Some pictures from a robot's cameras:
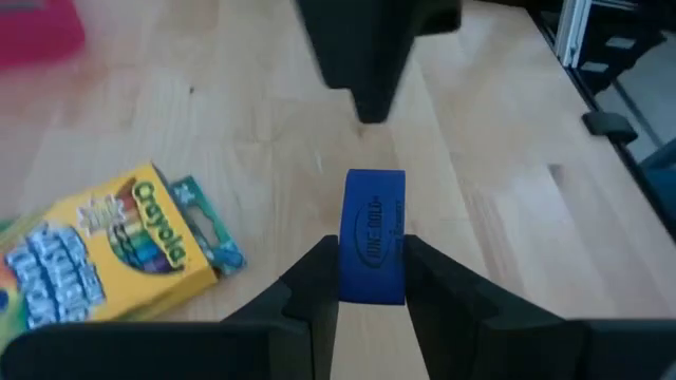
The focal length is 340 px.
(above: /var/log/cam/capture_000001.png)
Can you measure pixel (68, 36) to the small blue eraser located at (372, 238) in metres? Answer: 0.281
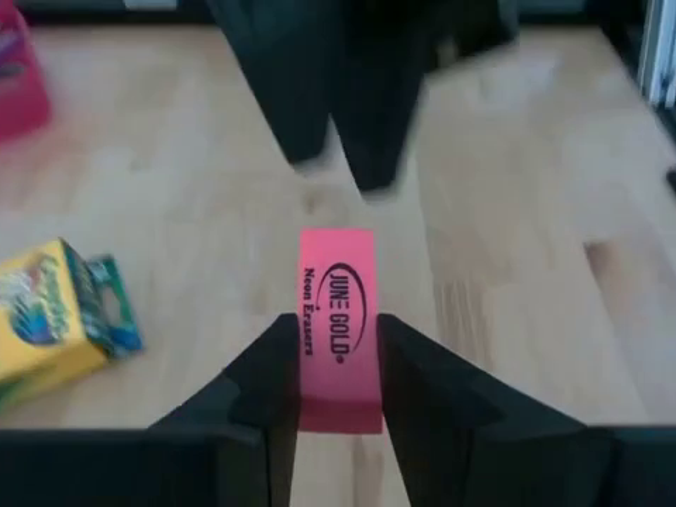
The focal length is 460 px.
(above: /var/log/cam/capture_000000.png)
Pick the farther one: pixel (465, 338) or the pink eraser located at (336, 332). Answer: pixel (465, 338)
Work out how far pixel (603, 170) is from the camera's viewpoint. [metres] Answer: 0.330
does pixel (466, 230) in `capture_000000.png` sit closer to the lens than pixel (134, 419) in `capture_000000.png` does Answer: No.
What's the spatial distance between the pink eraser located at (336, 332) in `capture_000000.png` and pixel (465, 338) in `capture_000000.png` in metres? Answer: 0.162
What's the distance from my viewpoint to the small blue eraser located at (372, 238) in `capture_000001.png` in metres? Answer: 0.105
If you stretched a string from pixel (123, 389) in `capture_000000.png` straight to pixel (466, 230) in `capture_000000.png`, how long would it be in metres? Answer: 0.218
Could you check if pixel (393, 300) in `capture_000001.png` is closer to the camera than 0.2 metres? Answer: Yes.
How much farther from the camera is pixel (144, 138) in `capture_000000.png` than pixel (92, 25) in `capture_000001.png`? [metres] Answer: 0.064
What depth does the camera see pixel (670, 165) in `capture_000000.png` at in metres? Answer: 0.334
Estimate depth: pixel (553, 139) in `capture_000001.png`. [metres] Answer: 0.316
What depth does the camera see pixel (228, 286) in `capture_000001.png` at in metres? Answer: 0.190
